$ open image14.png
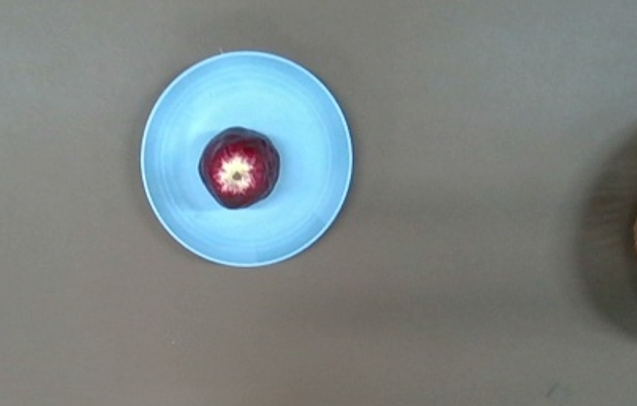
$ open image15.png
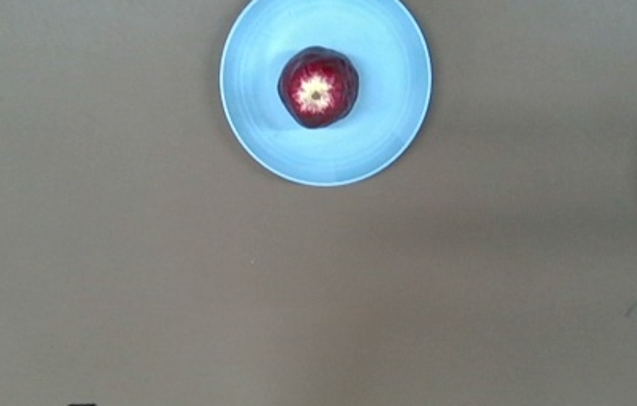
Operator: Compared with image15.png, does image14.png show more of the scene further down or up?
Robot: Up
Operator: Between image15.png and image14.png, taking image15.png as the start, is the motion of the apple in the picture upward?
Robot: No
